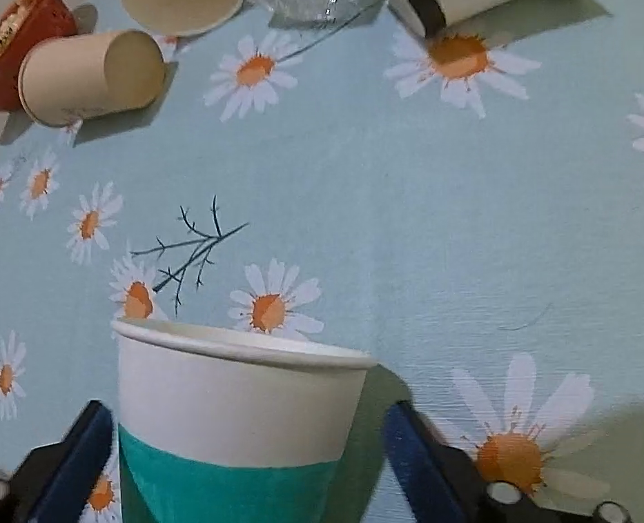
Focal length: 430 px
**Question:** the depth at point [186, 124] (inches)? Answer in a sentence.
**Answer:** The estimated depth of point [186, 124] from the camera is 8.6 inches.

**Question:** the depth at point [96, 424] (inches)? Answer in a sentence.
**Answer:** The estimated depth of point [96, 424] from the camera is 3.5 inches.

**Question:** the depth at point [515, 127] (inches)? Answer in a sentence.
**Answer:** The estimated depth of point [515, 127] from the camera is 5.6 inches.

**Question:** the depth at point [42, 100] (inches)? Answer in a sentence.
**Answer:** The estimated depth of point [42, 100] from the camera is 8.7 inches.

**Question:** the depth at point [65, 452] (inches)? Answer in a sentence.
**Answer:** The estimated depth of point [65, 452] from the camera is 2.9 inches.

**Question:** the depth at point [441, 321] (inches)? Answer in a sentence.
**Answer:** The estimated depth of point [441, 321] from the camera is 5.3 inches.

